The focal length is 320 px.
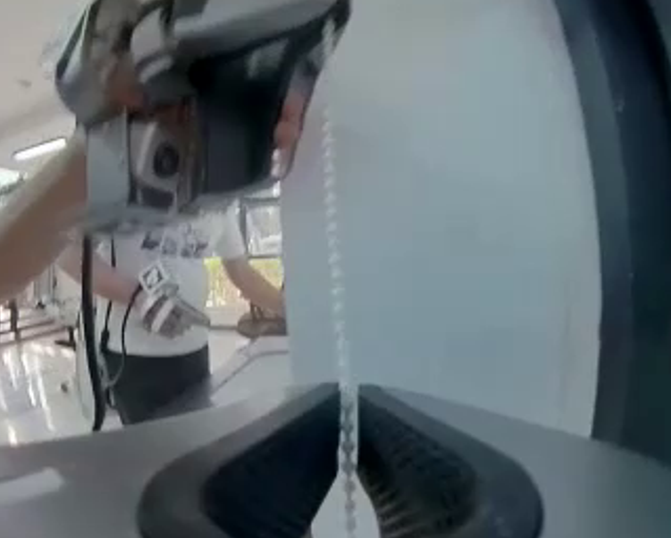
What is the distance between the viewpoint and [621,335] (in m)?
0.17

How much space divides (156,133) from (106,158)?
2.8 centimetres

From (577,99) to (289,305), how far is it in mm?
261

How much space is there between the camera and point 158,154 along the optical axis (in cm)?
13.8

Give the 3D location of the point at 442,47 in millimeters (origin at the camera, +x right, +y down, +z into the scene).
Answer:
(77, -160, 190)

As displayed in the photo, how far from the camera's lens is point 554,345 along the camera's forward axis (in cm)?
19.4

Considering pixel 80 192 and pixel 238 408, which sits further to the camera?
pixel 80 192

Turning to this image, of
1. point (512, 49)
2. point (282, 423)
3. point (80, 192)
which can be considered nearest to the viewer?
point (282, 423)

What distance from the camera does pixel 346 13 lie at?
115 millimetres

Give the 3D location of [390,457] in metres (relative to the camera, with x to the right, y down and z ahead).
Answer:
(0.016, 0.056, 0.088)

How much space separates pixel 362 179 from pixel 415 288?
8.1 centimetres

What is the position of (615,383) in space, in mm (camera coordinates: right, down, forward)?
(190, 84, 170)

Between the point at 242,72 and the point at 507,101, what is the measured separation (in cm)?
17.7

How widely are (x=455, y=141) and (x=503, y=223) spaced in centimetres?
6.5

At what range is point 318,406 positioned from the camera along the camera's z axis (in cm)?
9.4

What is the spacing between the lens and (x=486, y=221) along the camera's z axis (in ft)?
0.64

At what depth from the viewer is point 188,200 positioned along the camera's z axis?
0.518 feet

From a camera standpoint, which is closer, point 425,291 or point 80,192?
point 80,192

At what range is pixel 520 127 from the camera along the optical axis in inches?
7.38

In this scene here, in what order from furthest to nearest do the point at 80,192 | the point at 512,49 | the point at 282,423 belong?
the point at 512,49
the point at 80,192
the point at 282,423

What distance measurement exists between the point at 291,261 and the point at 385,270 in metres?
0.06

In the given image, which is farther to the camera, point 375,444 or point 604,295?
point 604,295

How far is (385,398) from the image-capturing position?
98mm
